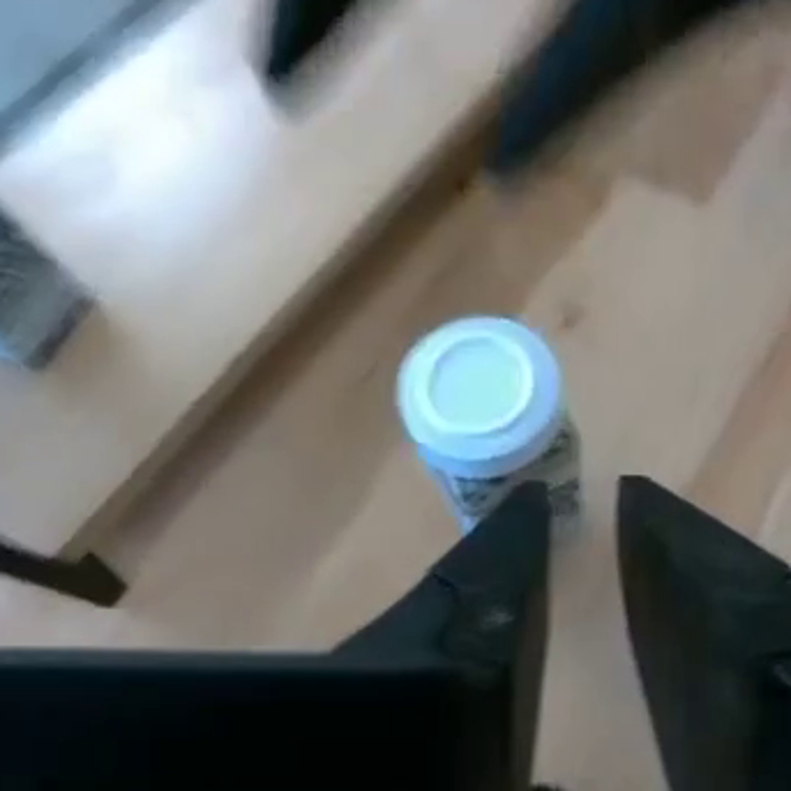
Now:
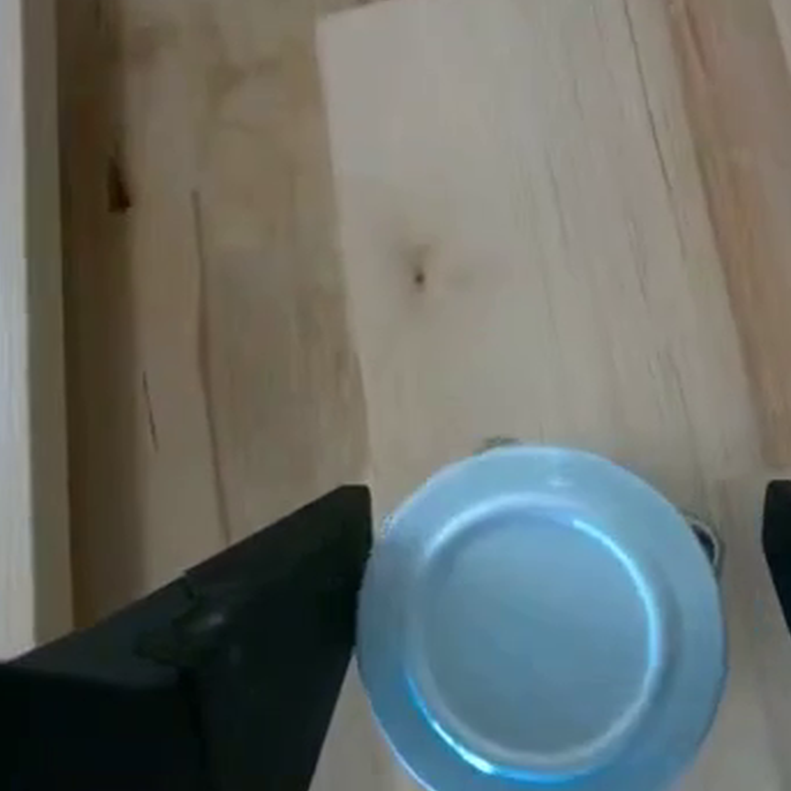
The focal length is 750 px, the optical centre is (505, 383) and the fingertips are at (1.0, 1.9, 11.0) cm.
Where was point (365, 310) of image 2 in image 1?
[528, 316]
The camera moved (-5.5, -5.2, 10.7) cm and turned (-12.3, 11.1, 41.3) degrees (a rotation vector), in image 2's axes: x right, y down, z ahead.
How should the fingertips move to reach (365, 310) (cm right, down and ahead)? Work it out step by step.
Match in image 1: (528, 316)
Lens distortion: small
Corrected for the turn = (528, 316) rotated by (12.3, -11.1, -41.3) degrees = (280, 213)
Disparity in y = 213 − 310 = -97 px
Pixels from centre = 213 − 383 = -170 px
Depth = (focal length × move down − pixels from centre × move ahead) ÷ disparity = (750 × (-5.2) − (-170) × 10.7) ÷ (-97) = (-3900 − (-1819)) ÷ (-97) = -2081 ÷ (-97) = 21.5 cm
Right of the camera = (x − centre x) × depth ÷ focal length = (365 − 505) × 21.5 ÷ 750 = -4.0 cm
Down from the camera = (y − centre y) × depth ÷ focal length = (310 − 383) × 21.5 ÷ 750 = -2.1 cm
From the fingertips = (right, down, depth) − fingertips = (-4.0, -2.1, 21.5) − (1.0, 1.9, 11.0) = (-5.0, -4.0, 10.5) cm
If I closed now, would that point be between the fingertips? no
